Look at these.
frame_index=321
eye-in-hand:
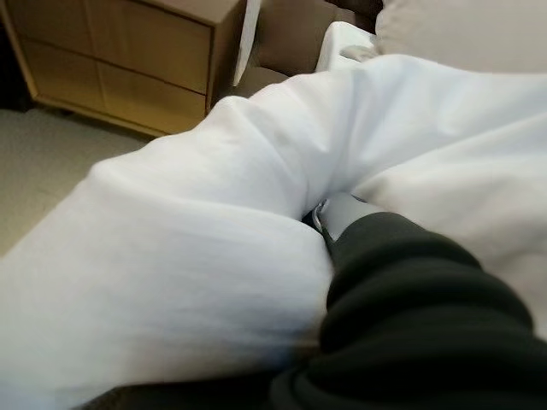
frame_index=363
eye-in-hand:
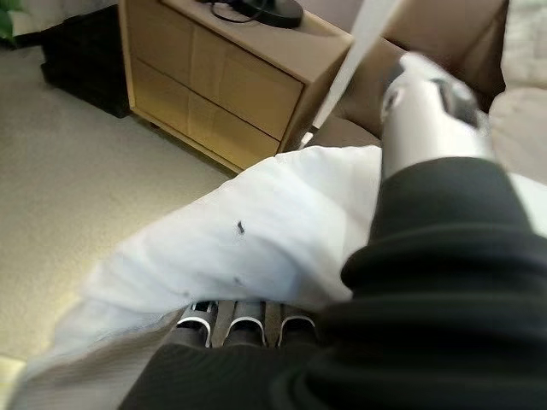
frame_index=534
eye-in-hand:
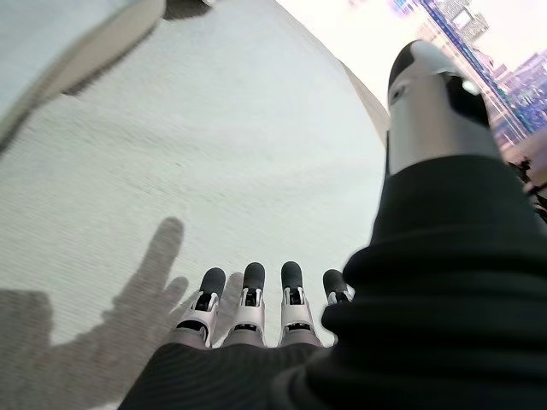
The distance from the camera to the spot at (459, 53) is 54 inches.
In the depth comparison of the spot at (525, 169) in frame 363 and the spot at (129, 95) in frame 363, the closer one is the spot at (525, 169) in frame 363.
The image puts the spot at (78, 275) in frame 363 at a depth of 19 inches.
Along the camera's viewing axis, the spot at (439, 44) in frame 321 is 19 inches out.
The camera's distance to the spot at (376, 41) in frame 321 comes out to 19 inches.
